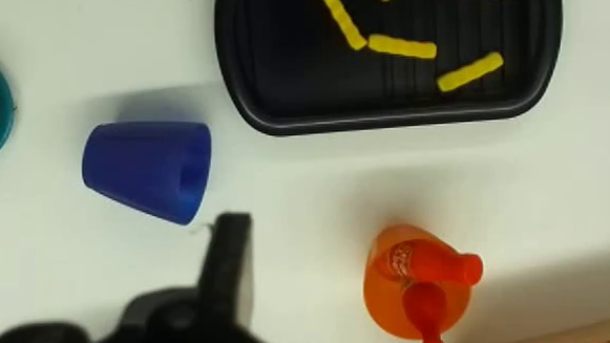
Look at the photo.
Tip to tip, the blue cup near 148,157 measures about 9.5 cm.
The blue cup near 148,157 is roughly 6.6 cm across.
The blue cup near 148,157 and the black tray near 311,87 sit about 13.7 cm from each other.
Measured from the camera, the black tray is 59.8 cm away.
